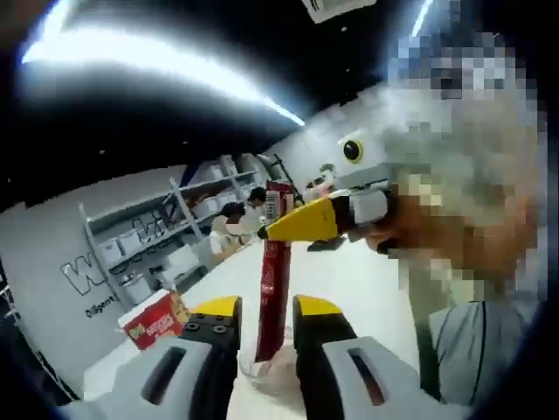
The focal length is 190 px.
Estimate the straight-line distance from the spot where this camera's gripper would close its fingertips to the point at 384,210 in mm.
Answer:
106

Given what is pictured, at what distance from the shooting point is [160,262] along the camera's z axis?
239.8 centimetres

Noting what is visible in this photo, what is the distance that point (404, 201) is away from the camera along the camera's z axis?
0.495 ft

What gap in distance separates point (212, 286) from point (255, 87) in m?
2.847

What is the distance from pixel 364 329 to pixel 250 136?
15.310 feet

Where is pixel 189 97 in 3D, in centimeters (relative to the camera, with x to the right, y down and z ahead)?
(-112.3, -154.4, 195.4)

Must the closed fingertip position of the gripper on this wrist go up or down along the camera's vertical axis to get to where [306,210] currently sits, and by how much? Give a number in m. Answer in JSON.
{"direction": "up", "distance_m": 0.052}

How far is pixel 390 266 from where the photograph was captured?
0.360 m

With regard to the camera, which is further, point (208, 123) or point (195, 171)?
point (195, 171)

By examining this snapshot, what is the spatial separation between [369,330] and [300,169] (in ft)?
16.975

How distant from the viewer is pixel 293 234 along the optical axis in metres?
0.125

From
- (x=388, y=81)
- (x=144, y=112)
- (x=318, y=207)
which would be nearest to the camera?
(x=318, y=207)

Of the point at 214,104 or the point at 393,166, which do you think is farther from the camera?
the point at 214,104

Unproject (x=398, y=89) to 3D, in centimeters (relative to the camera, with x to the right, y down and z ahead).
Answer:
(326.4, -317.7, 313.4)

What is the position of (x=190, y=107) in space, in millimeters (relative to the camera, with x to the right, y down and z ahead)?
(-1189, -1513, 2160)

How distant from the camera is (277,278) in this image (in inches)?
4.94

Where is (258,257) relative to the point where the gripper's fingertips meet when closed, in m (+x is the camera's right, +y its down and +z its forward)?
(-0.085, 0.213, 0.923)

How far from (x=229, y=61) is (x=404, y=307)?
2.578 m

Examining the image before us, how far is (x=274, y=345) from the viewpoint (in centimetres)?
10.7

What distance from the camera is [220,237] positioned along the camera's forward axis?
1.695 meters

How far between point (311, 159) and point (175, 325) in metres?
5.047

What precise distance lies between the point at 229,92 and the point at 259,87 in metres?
0.545

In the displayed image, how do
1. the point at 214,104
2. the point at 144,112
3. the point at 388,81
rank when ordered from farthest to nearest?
the point at 388,81 → the point at 214,104 → the point at 144,112

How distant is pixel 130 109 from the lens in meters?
1.421

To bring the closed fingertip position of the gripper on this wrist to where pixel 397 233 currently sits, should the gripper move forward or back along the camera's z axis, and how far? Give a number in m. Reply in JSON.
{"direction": "forward", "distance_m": 0.043}

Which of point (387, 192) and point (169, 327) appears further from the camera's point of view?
point (169, 327)

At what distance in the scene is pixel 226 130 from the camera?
3438 millimetres
